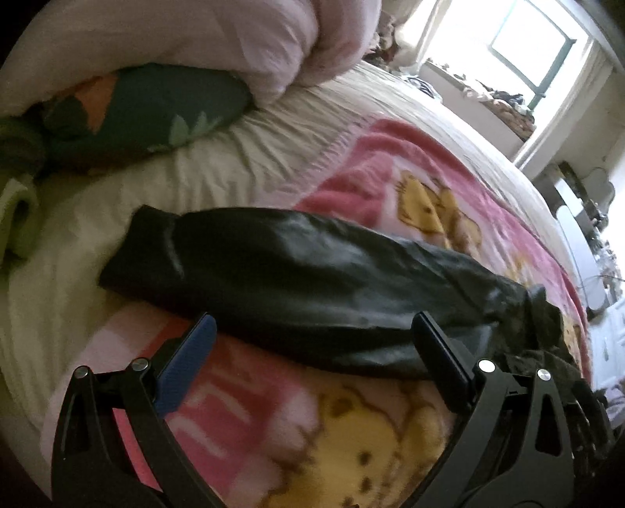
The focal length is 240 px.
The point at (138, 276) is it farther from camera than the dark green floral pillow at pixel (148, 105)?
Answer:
No
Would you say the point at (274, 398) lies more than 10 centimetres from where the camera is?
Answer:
Yes
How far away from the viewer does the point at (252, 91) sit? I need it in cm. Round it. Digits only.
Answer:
33
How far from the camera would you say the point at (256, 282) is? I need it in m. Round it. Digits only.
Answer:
0.18
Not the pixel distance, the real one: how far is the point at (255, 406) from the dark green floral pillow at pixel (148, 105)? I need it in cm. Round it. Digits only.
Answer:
33
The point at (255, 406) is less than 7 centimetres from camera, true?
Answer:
No
